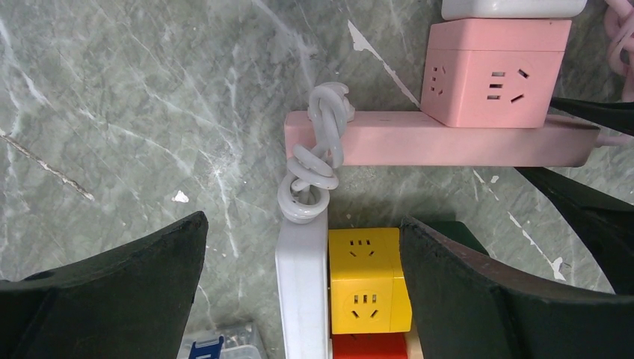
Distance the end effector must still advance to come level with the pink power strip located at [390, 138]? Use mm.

That'd be 66 millimeters.

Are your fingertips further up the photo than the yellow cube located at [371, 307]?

Yes.

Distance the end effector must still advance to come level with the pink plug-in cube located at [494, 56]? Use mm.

That'd be 84 millimeters.

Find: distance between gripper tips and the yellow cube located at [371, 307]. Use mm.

Roughly 117 millimeters.

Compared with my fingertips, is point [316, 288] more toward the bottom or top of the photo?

Point [316, 288] is closer to the bottom edge than the fingertips.

